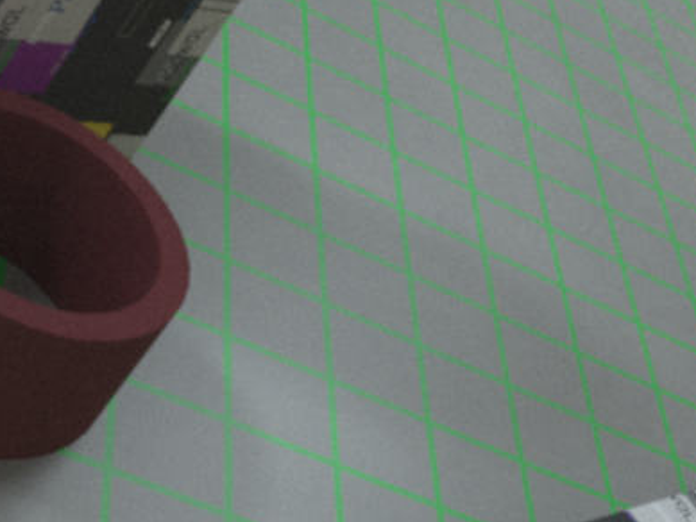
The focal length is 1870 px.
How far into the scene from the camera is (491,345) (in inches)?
26.48

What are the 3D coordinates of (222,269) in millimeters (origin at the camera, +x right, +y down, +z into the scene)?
(-41, 3, 612)

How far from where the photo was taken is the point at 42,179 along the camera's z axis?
53.7 cm

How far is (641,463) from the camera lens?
673mm

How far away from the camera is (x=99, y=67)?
0.57m

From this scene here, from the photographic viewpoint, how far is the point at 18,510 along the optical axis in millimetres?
485

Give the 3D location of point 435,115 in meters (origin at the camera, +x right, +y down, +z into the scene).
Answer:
(0.037, -0.061, 0.777)

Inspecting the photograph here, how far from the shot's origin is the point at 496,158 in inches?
30.74

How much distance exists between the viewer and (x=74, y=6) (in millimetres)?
541

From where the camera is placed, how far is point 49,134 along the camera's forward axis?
20.79 inches

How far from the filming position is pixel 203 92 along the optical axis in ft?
2.25
